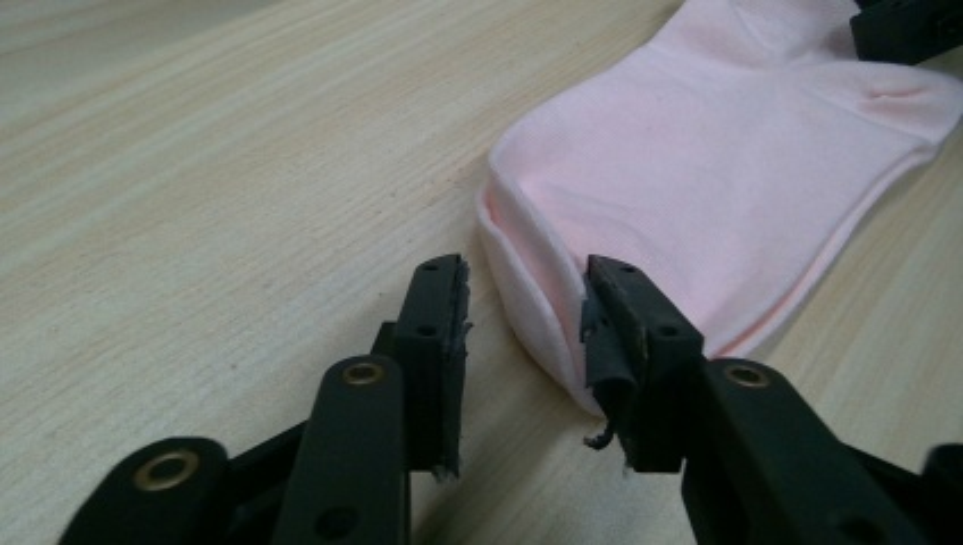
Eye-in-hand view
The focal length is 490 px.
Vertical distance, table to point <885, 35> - 0.8 inches
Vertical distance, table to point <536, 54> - 0.0 inches
